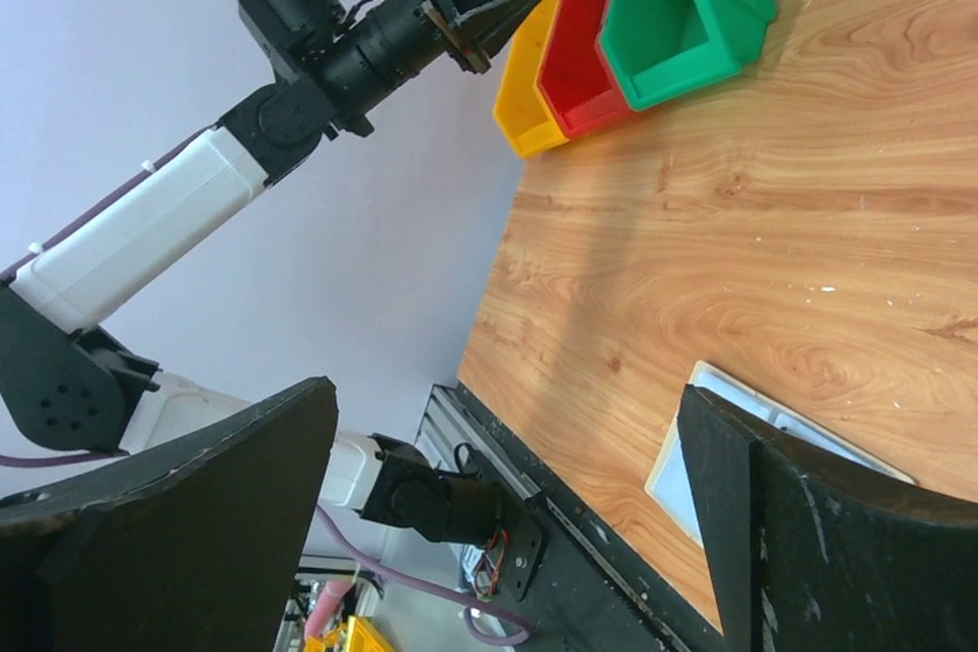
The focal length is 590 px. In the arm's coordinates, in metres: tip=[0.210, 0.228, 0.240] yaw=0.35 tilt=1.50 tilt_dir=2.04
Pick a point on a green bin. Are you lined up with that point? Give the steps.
Green bin: at (712, 46)
Going straight down, the gripper lands at: (967, 507)
Error right in the picture ≈ -0.026 m
Error up in the picture ≈ 0.325 m
Picture right, in the arm's axes = (cos(yaw), sin(yaw)) = (cos(0.35), sin(0.35)) = (0.939, 0.343)
Picture up, in the arm's axes = (-sin(yaw), cos(yaw)) = (-0.343, 0.939)
Move = error right * picture right + error up * picture up = -0.026 * (0.939, 0.343) + 0.325 * (-0.343, 0.939) = (-0.136, 0.296) m
New position = tip + move = (0.210, 0.228) + (-0.136, 0.296) = (0.074, 0.524) m
Length of the move = sqrt((-0.136)^2 + 0.296^2) = 0.326 m
Lined up (within 0.02 m)? 0.326 >= 0.02, so no
